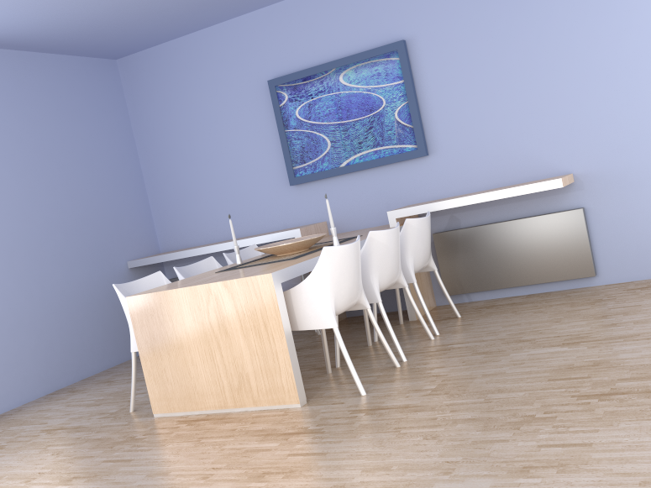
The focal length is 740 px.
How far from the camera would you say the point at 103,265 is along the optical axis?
21.4 ft

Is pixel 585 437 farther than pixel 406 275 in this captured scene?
No

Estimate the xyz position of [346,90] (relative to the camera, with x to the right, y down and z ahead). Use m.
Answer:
(0.17, -1.23, 5.96)

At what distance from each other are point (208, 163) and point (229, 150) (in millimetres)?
259

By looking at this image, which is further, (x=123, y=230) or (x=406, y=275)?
(x=123, y=230)

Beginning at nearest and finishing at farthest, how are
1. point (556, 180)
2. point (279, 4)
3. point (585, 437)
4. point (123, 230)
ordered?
point (585, 437) < point (556, 180) < point (279, 4) < point (123, 230)

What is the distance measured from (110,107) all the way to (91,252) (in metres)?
1.40

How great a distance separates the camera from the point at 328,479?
282cm

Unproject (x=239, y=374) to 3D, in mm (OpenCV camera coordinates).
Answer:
(-460, 701, 4035)

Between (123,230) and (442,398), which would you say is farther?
(123,230)

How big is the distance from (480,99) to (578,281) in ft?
5.05

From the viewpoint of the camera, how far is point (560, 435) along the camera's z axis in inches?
107

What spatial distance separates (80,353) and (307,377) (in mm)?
2508

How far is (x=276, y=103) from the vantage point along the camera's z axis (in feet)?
20.6

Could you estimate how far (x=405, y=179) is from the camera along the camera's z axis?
592cm

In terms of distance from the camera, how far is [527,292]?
5.60 m

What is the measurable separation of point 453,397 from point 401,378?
57 cm

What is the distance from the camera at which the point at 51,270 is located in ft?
19.8

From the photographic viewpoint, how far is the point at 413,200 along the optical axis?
19.4 feet

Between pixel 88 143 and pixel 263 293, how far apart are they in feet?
11.2

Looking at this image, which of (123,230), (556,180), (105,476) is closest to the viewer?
(105,476)

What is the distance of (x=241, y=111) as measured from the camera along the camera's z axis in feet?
21.4

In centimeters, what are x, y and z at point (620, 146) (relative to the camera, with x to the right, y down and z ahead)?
(207, -68, 514)
